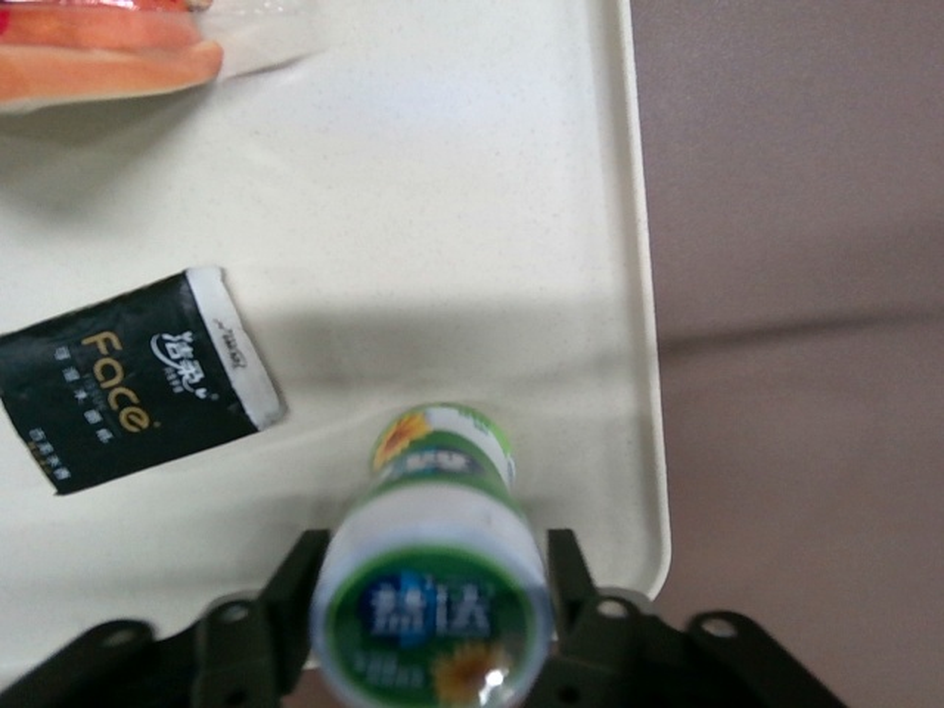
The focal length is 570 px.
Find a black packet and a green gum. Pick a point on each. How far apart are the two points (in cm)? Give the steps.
Black packet: at (133, 376), depth ≈ 17.0 cm
Green gum: at (438, 590), depth ≈ 12.0 cm
Gap in the image plane ≈ 10.5 cm
Depth gap = 17.0 - 12.0 = 5.0 cm
Straight-line distance = √(gap in the image plane² + depth gap²) = √(10.5² + 5.0²) = 11.6 cm
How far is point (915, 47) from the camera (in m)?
0.173
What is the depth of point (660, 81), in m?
0.177
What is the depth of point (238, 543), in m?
0.217
